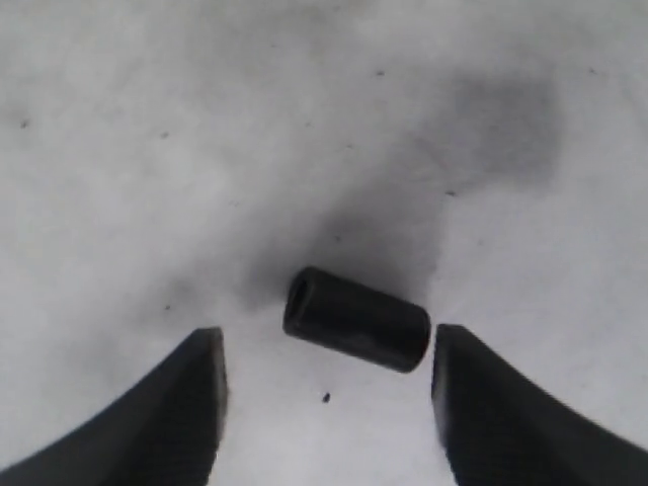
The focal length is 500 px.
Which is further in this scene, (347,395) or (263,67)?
(347,395)

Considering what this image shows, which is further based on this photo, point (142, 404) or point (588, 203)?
point (588, 203)

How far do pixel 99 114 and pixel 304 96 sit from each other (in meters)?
0.05

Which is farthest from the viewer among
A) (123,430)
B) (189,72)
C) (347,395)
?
(347,395)

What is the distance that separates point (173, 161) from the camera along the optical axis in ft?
0.39

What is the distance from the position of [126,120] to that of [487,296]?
0.11m

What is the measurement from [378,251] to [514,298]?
45 mm

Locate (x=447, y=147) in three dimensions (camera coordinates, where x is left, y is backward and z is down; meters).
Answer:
(-0.031, -0.127, -0.019)

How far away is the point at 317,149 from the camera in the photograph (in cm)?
12.2

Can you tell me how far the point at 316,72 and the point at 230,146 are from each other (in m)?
0.03

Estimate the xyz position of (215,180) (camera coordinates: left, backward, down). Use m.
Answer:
(0.027, -0.121, -0.010)

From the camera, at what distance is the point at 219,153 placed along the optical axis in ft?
0.39

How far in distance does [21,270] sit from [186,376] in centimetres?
6.0

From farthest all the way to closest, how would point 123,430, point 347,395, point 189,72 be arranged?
point 347,395
point 189,72
point 123,430

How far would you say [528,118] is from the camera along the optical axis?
128 mm

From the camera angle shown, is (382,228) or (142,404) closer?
(142,404)

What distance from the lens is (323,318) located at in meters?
0.13

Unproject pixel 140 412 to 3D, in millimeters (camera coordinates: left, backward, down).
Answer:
(29, -80, 30)

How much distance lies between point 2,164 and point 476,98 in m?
0.11

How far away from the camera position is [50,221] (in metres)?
0.12

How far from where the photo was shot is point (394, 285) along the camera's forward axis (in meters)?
0.14

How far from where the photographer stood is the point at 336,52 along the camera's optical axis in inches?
4.52

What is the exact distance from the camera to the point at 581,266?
0.14m
